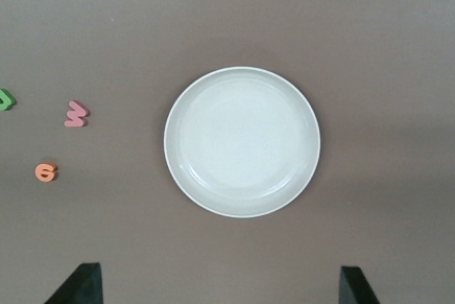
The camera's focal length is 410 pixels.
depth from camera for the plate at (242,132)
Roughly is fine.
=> 0.53 metres
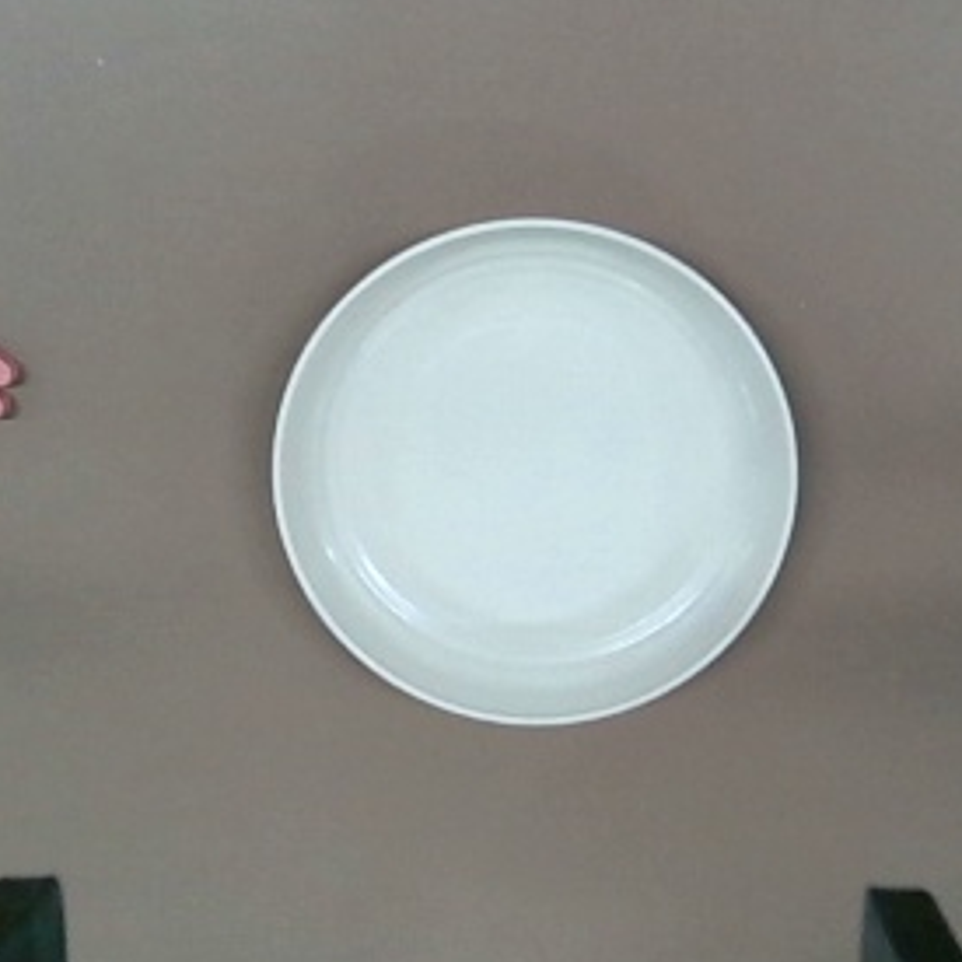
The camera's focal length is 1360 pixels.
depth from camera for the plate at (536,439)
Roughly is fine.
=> 0.53 metres
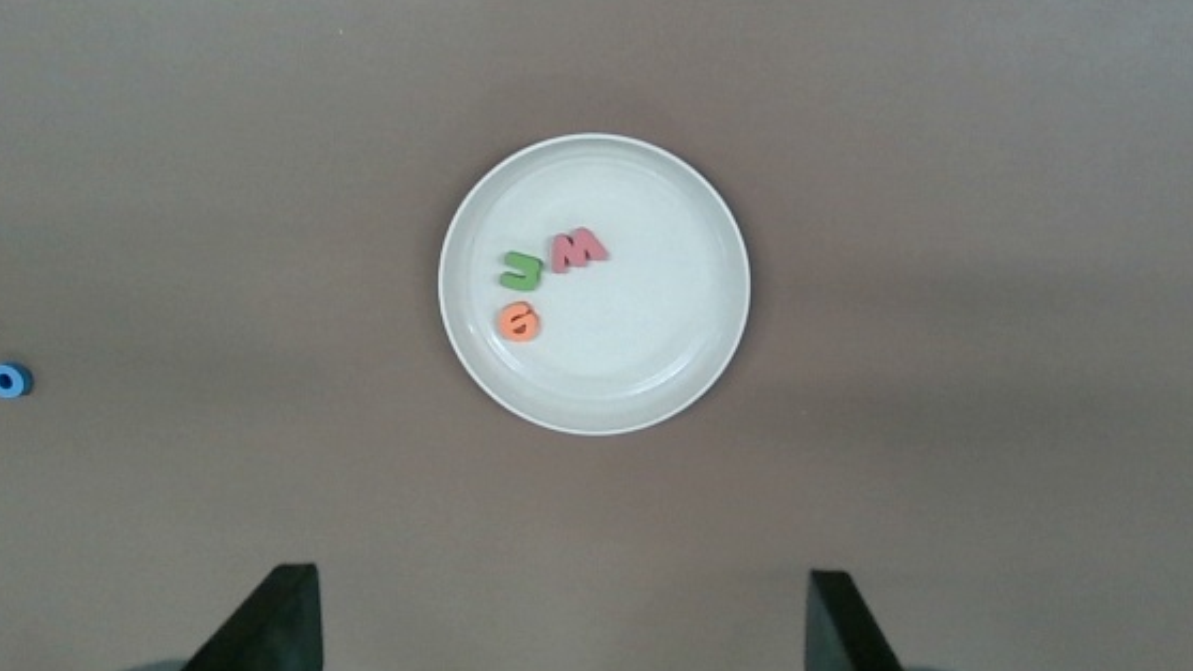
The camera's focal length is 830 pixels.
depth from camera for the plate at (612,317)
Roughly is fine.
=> 0.55 metres
